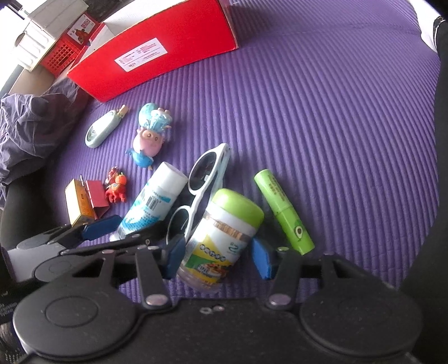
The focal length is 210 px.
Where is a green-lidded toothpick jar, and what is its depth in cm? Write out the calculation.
Position in the image: (221, 238)
Edge pixels: (196, 226), (239, 255)
Size in the image = √((239 - 196)² + (255 - 226)²) = 52 px
Physical size ≈ 3.8 cm
Distance = focal length · physical size / size in the image = 210 · 3.8 / 52 = 15.3 cm
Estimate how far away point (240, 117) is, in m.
0.22
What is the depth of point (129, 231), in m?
0.20
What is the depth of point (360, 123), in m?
0.17
